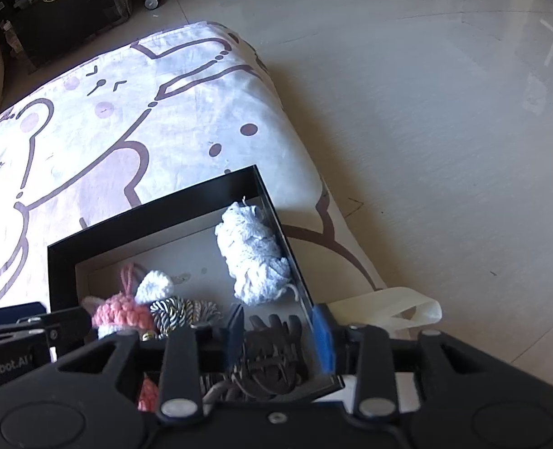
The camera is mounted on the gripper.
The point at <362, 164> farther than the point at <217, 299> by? 10.3 in
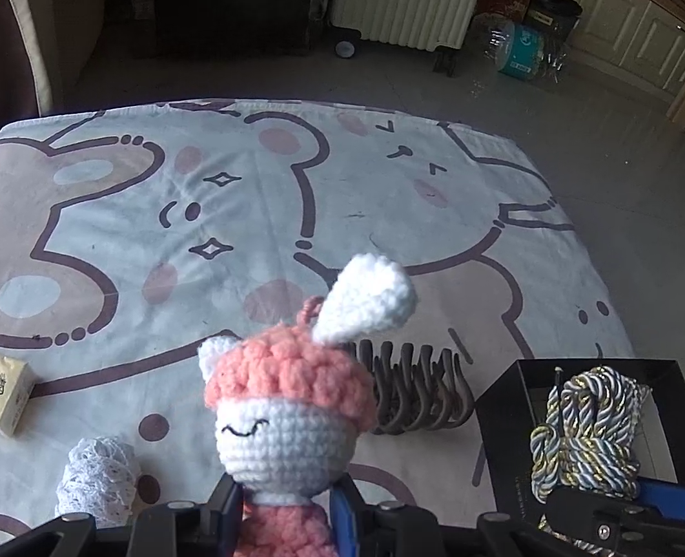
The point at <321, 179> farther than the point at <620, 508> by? 14.8 in
